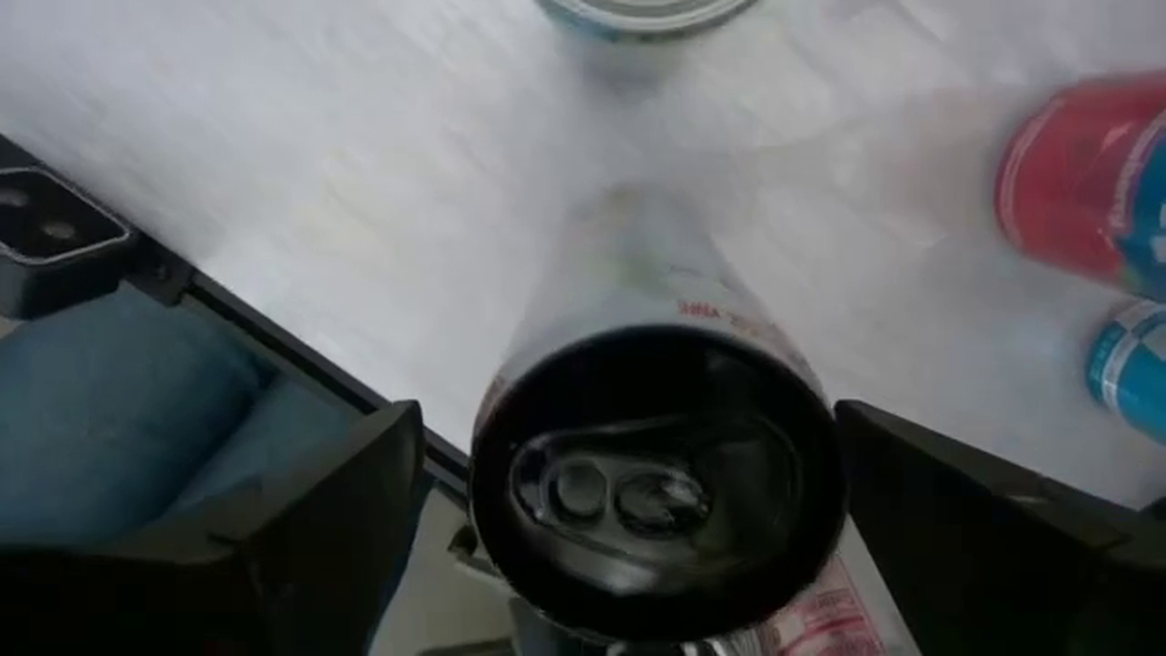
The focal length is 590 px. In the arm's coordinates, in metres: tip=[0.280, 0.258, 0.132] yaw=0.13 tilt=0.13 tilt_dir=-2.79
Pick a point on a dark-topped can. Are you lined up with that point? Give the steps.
Dark-topped can: pixel (658, 478)
Going straight down, the gripper lands at: (639, 427)
Gap right in the picture: about 0.004 m
Gap up in the picture: about 0.007 m, after correcting for the viewing angle (in raw pixels, the point is below the landing spot)
Picture right, in the arm's axes = (cos(yaw), sin(yaw)) = (cos(0.13), sin(0.13)) = (0.992, 0.130)
Picture up, in the arm's axes = (-sin(yaw), cos(yaw)) = (-0.130, 0.992)
Move = gap right * picture right + gap up * picture up = 0.004 * (0.992, 0.130) + 0.007 * (-0.130, 0.992) = (0.003, 0.007) m
Goal = tip + move = (0.280, 0.258) + (0.003, 0.007) = (0.283, 0.265) m
Length of the move = sqrt(0.003^2 + 0.007^2) = 0.008 m
Lined up (within 0.02 m)? 0.008 < 0.02, so yes
